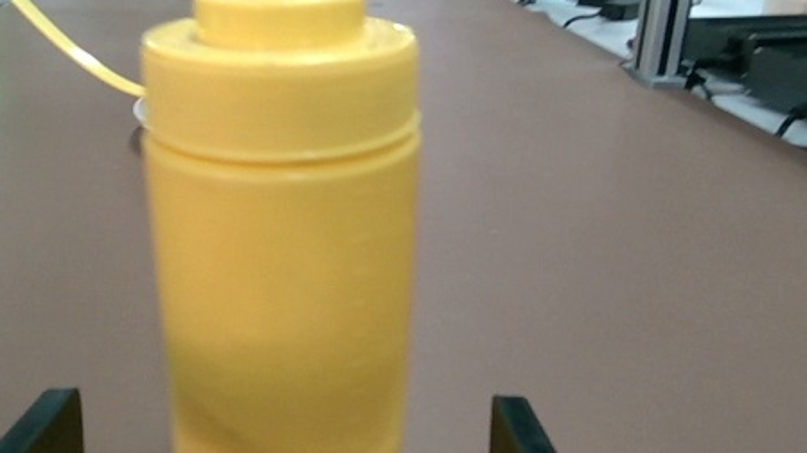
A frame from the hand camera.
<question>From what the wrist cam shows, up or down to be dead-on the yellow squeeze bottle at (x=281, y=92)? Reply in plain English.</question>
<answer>Nudge it up.</answer>
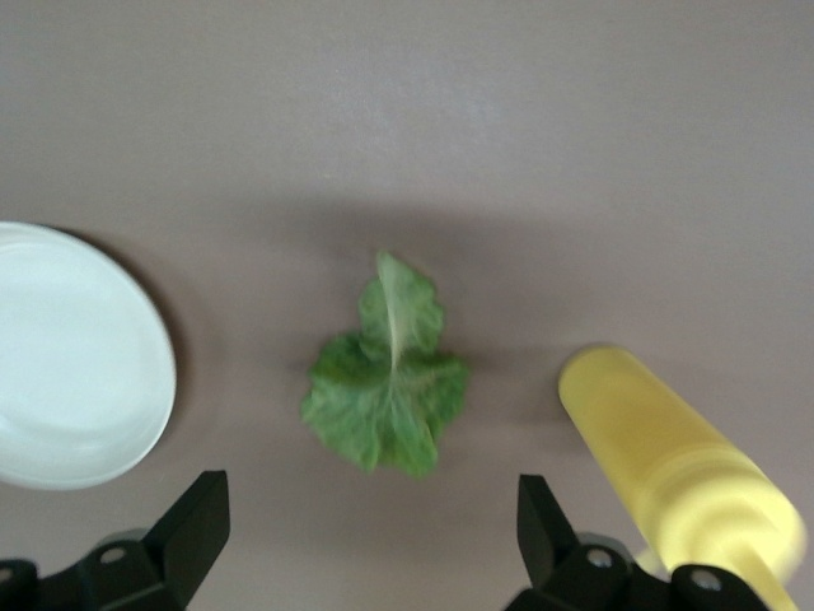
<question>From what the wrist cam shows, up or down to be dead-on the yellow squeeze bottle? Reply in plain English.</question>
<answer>Nudge it down.</answer>
